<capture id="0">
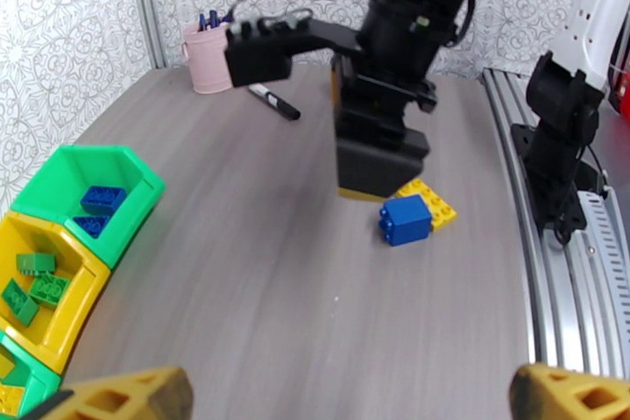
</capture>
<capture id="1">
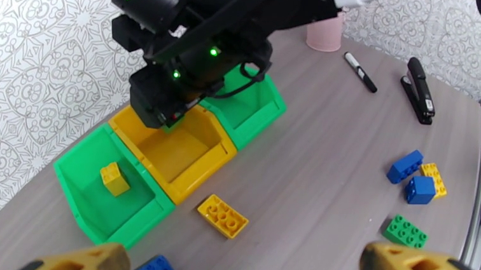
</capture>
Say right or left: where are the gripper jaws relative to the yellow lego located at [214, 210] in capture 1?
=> right
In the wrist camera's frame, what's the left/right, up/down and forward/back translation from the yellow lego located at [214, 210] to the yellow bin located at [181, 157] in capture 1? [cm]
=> left: 6.0, up: 6.6 and forward: 7.9
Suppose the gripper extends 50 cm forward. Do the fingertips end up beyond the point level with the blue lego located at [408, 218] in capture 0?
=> Yes
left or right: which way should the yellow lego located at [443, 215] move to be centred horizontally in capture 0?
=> left
